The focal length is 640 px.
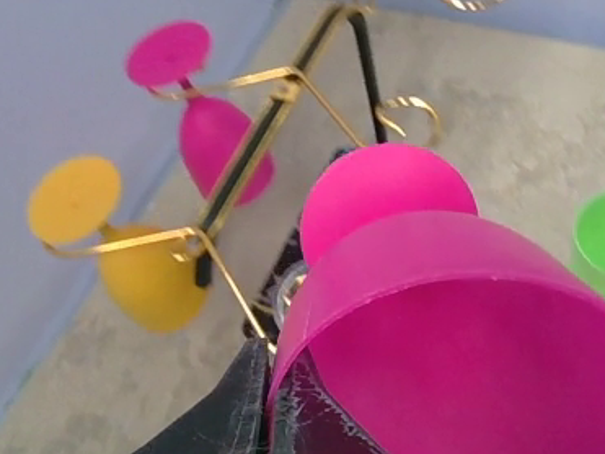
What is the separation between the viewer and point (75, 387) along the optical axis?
70.6 centimetres

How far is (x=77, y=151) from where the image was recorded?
2.397ft

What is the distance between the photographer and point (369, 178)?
260mm

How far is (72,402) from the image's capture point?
2.287 ft

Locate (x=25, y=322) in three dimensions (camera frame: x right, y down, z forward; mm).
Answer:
(-318, 109, 725)

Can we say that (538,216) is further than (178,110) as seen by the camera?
No

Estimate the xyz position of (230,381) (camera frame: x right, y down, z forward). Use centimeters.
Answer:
(-1.3, 2.7, 11.3)

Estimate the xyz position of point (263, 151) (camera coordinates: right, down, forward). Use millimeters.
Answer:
(-28, -54, 458)

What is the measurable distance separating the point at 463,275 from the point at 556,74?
76.3 centimetres

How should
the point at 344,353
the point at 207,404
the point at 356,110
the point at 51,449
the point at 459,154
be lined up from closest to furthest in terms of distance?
the point at 207,404
the point at 344,353
the point at 51,449
the point at 459,154
the point at 356,110

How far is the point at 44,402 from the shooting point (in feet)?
2.313

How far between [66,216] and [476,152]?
1.585 feet

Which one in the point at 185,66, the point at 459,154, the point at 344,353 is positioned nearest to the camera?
the point at 344,353

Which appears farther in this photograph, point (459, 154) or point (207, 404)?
point (459, 154)

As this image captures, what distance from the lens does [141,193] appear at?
2.734 ft

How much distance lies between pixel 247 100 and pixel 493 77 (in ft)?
1.074

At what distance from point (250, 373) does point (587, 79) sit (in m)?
0.776

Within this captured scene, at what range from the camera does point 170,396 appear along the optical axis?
67.6 centimetres

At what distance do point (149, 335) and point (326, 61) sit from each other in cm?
44.1

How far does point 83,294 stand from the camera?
0.770m

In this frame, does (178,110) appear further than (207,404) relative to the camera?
Yes

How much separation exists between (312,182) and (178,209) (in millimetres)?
175

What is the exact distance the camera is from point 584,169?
2.324 ft
